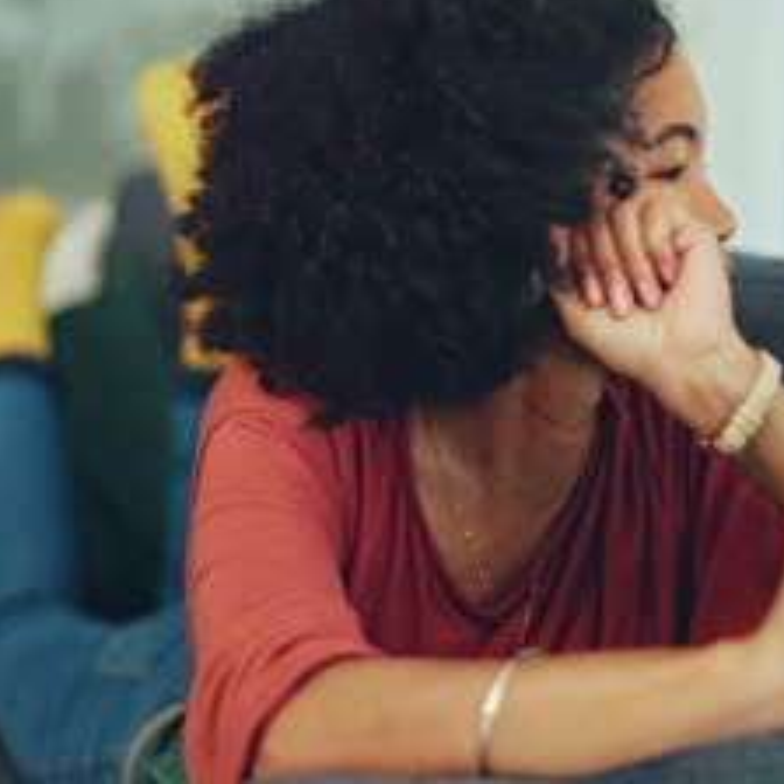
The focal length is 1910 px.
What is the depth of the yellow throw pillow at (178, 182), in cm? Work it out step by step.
Edges: (160, 61), (214, 372)
Actual size ≈ 35.3 cm
Apparent size = √((214 − 160)² + (372 − 61)²) = 316 px
Depth = focal length × actual size ÷ apparent size = 1910 × 35.3 ÷ 316 = 213.4 cm
